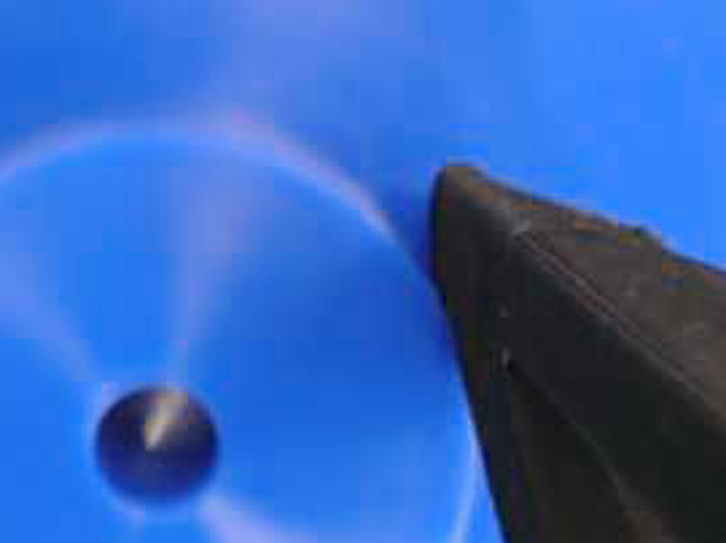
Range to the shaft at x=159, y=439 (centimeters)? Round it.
17 cm
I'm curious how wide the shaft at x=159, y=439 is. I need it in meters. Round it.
0.01 m
